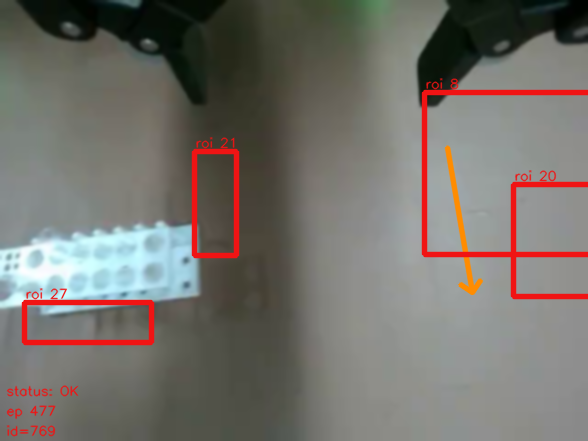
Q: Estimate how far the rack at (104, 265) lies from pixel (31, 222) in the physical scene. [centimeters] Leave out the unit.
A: 23.0
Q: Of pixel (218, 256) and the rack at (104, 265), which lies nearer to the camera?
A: rack at (104, 265)
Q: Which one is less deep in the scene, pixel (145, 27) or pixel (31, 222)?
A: pixel (145, 27)
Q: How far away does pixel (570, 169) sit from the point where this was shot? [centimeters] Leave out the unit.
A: 47.7
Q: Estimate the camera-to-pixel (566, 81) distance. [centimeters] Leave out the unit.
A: 51.9
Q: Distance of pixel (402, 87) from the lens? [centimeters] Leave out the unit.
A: 54.1
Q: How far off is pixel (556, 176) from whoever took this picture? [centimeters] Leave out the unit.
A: 47.5
